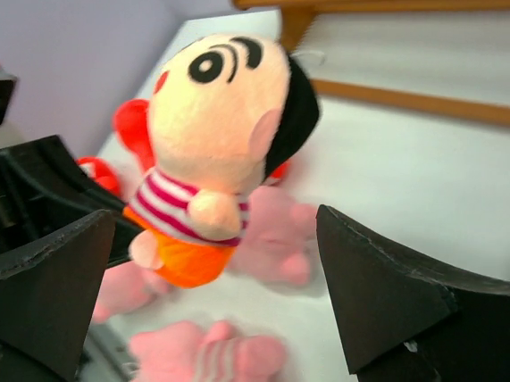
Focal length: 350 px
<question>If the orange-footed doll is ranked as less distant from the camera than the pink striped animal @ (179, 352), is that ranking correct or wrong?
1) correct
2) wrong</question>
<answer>1) correct</answer>
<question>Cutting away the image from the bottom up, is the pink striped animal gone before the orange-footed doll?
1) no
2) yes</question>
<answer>2) yes</answer>
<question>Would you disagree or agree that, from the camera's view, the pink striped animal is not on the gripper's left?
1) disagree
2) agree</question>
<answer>1) disagree</answer>
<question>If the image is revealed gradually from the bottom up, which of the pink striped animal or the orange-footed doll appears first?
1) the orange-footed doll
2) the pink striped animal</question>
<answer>2) the pink striped animal</answer>
